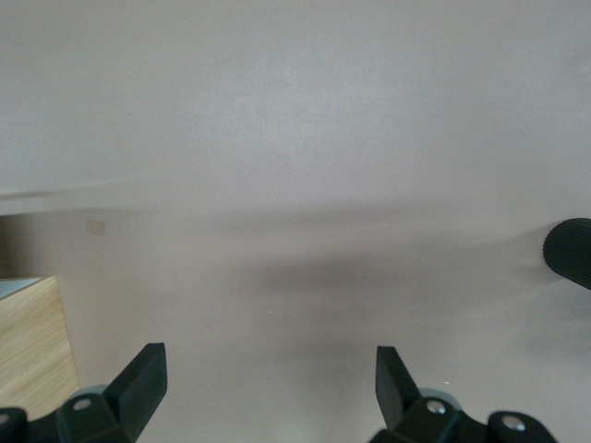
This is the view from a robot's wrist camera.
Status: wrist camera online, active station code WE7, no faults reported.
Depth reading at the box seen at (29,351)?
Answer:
Around 50.4 centimetres.
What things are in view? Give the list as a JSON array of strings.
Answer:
["black gripper fingers", "light wood-grained object", "rounded black object", "pale surface"]
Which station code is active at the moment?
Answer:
The active station code is WE7.
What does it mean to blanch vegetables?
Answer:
Boil briefly, then cool in ice water
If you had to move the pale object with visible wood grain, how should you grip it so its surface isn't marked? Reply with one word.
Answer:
Gently
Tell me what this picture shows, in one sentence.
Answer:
Two black gripper fingers reach over a plain, pale, slightly shiny surface, with part of a light wood-grained object on the left and a rounded black object on the right.
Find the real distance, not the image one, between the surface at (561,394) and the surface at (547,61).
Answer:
Somewhere around 53.3 centimetres.
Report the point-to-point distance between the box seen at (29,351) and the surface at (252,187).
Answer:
The distance is about 39.5 centimetres.
